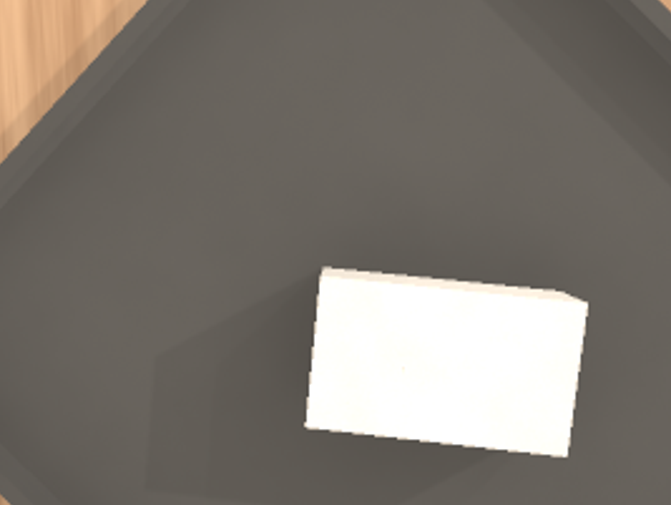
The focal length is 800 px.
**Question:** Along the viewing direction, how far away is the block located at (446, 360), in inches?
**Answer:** 9.1 in

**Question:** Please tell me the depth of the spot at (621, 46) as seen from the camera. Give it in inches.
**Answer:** 10.0 in

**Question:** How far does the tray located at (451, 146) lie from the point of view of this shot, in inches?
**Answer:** 10.1 in

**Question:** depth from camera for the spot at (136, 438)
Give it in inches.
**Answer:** 10.4 in

